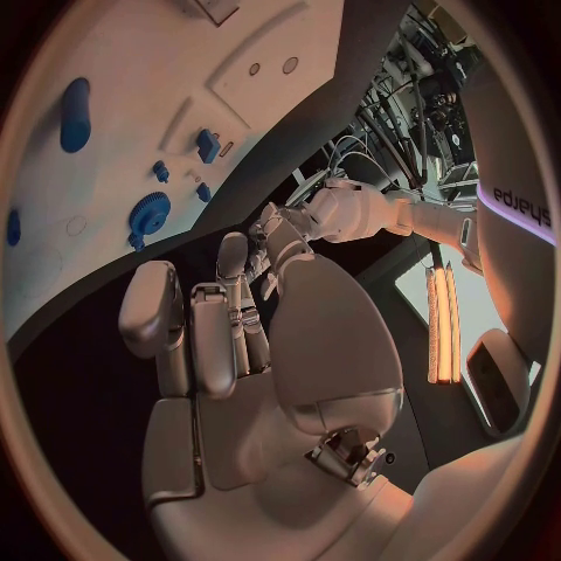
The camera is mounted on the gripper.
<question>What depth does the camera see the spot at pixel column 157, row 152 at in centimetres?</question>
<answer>11.0</answer>
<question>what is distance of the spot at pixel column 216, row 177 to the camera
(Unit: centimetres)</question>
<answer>24.4</answer>
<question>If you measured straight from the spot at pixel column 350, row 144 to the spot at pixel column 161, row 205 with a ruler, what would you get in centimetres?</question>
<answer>141.6</answer>
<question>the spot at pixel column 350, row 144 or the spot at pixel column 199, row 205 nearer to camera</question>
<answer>spot at pixel column 199, row 205</answer>
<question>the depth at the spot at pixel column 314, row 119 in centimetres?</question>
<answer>28.9</answer>
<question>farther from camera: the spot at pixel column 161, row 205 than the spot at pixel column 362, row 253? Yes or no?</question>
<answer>No</answer>
